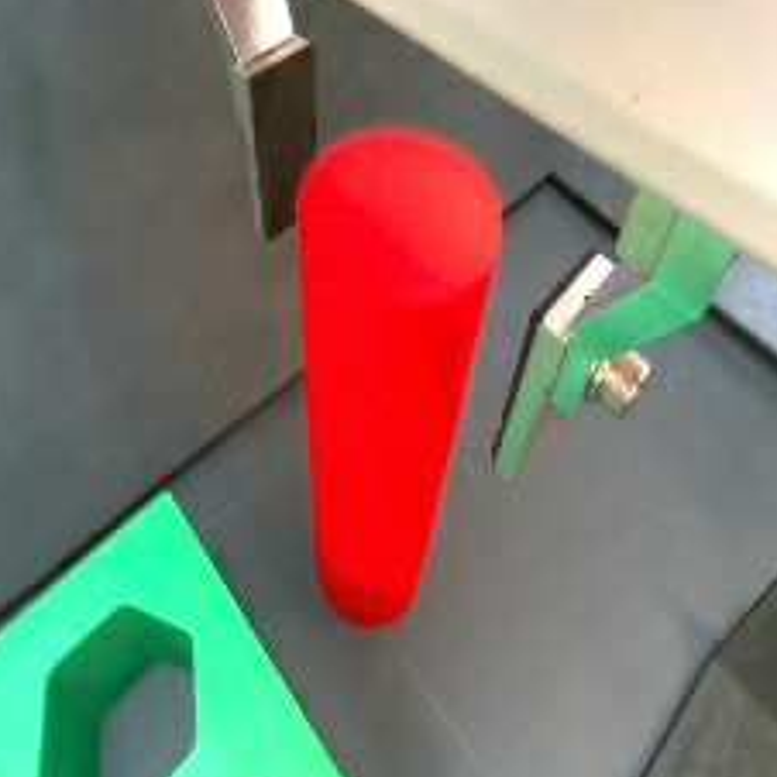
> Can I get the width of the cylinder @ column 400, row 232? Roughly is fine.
4cm
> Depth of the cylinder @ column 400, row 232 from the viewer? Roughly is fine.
13cm
